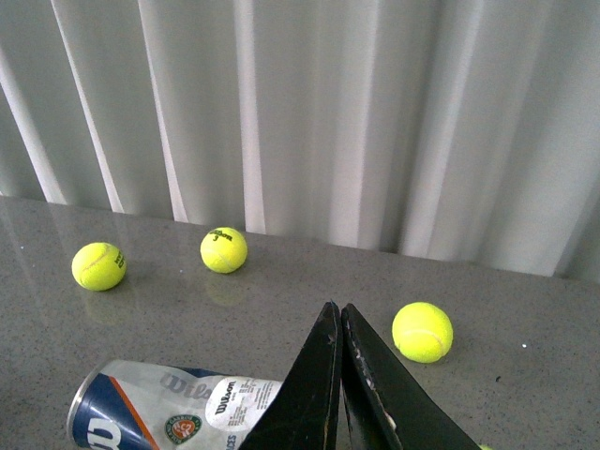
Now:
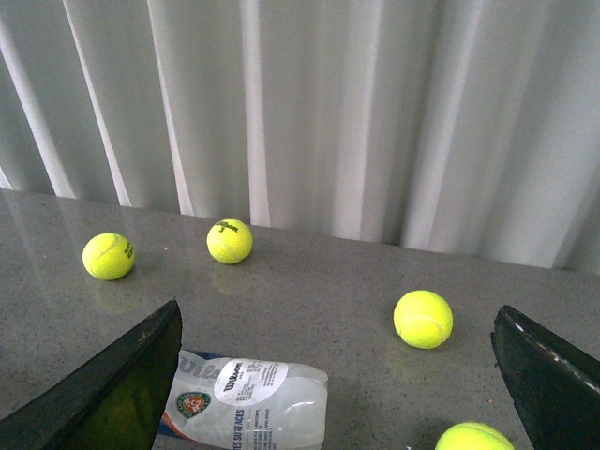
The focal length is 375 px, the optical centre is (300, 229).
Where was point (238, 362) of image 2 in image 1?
[231, 381]
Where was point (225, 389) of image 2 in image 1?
[217, 412]
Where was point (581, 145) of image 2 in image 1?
[583, 152]
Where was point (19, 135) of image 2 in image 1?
[8, 139]
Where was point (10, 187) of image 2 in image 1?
[0, 192]
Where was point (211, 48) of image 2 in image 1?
[204, 51]
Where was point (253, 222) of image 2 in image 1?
[248, 229]
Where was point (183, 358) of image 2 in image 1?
[173, 377]
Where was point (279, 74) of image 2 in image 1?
[274, 79]
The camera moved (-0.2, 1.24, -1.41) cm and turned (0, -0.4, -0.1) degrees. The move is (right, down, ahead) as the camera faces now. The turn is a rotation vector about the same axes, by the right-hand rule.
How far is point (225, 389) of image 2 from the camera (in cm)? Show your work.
Match in image 1: (217, 412)
Lens distortion: small
With the camera's turn undone = (217, 412) rotated by (0, 0.4, 0.1) degrees = (219, 412)
Parallax in y = 412 - 389 = 23 px
Pixels from centre = 412 - 229 = 183 px
Depth = (focal length * move down - pixels from centre * move ahead) / parallax = (375 * 1.24 - 183 * (-1.41)) / 23 = (465 - (-258.03)) / 23 = 723.03 / 23 = 31.4 cm
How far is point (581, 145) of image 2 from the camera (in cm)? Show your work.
Match in image 1: (583, 152)
Lens distortion: small
With the camera's turn undone = (583, 152) rotated by (0, 0.4, 0.1) degrees = (587, 152)
Parallax in y = 152 - 145 = 7 px, too small to triangulate
Depth: about 50.7 cm
